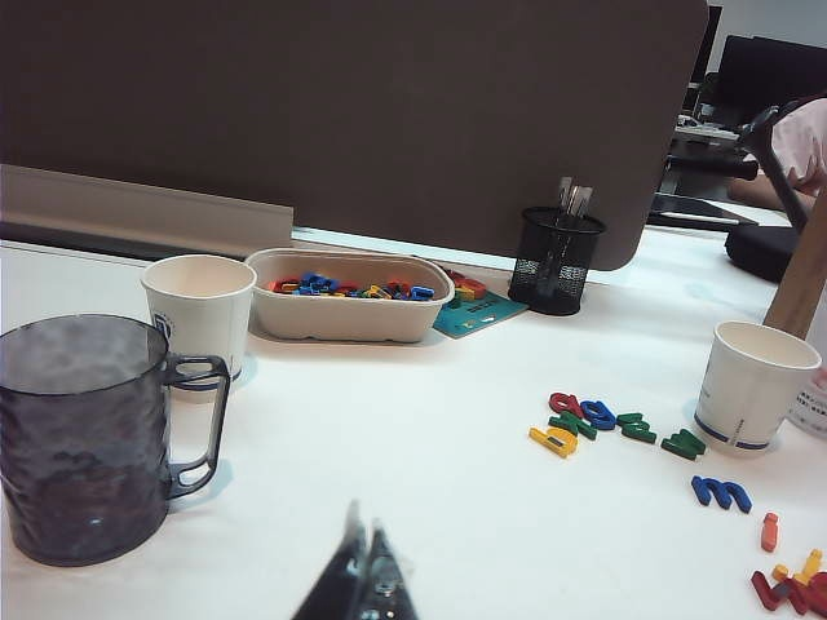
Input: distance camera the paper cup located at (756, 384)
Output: Estimated at 0.413 m.
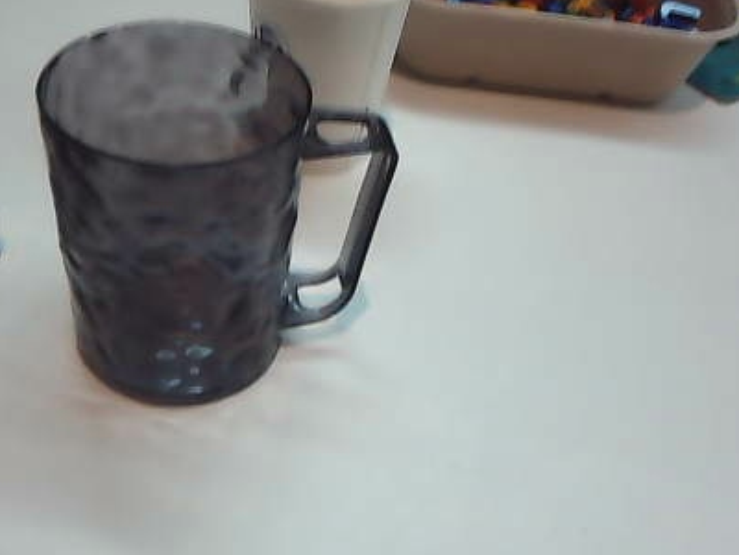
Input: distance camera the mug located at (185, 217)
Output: Estimated at 0.222 m.
